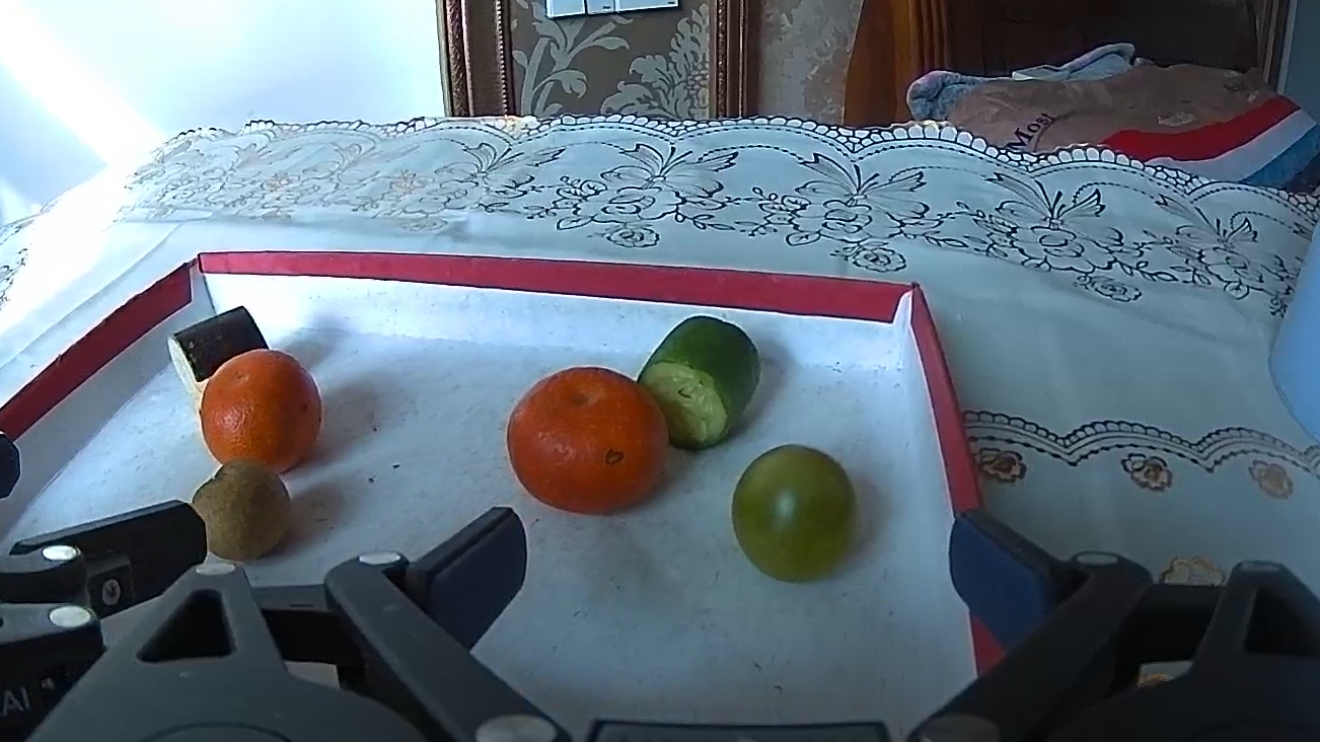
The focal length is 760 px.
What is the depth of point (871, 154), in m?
0.486
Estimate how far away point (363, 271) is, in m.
0.279
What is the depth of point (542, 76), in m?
0.846
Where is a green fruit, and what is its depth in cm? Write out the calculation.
Location: (794, 511)
Opposite edges: (793, 444), (793, 582)
Size in pixels = 582 - 444 = 138 px
Real size ≈ 3.5 cm
Depth = focal length × real size / size in pixels = 760 × 3.5 / 138 = 19.3 cm
